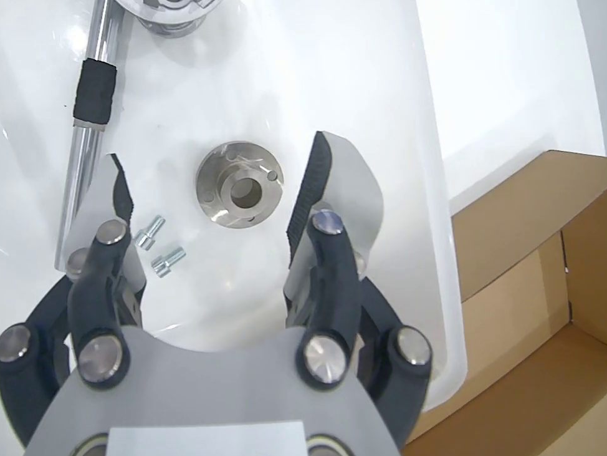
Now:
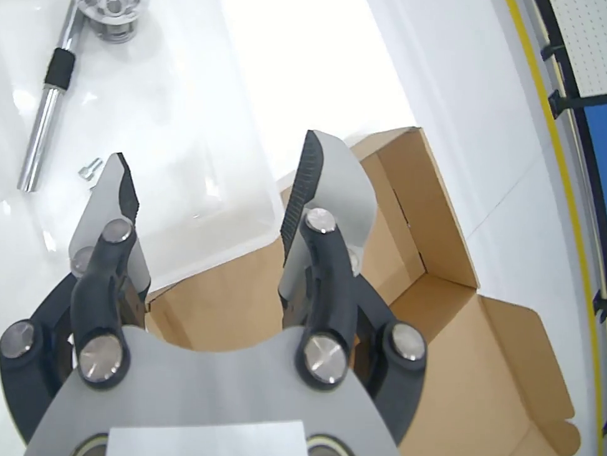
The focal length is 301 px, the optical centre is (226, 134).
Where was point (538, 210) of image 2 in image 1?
out of view
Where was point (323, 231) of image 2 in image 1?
on the gripper
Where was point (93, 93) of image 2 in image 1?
[146, 120]
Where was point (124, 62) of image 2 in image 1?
[191, 66]
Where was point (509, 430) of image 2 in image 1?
out of view
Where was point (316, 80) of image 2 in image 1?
[476, 76]
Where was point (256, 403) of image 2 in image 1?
on the gripper
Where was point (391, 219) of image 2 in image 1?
[547, 267]
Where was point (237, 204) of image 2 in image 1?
hidden
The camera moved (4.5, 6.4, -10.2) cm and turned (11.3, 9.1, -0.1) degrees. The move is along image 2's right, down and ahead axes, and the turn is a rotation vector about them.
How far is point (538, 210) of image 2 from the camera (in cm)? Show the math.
Match in image 1: out of view, so can't triangulate
Estimated depth ≈ 135.7 cm
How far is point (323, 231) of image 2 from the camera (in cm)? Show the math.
Match in image 1: it moves with the camera, so can't triangulate
Estimated depth ≈ 7.9 cm
